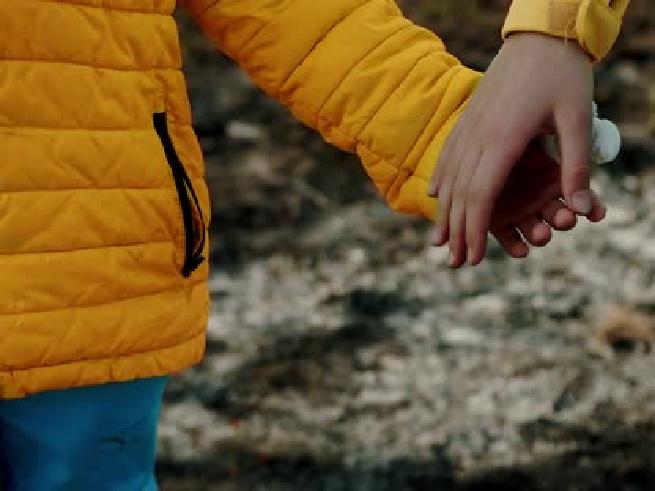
Give me the range from the camera to the jacket pocket zipper at (x=183, y=199).
1.30 meters.
Report the depth value at pixel (x=24, y=420).
1.27 meters.
Is pixel (x=259, y=44) nearer than 3 meters to the camera or not?
Yes.
For this image, determine the depth of pixel (x=381, y=95).
1.37 meters.
Estimate the distance from the camera to pixel (x=577, y=194).
1.26 meters.
Now find how far pixel (x=381, y=95) is from the jacket pocket zipper at (x=183, y=199).
0.16 meters.
I'm wondering how far pixel (x=577, y=194) is from pixel (x=259, y=44).
0.26 meters.
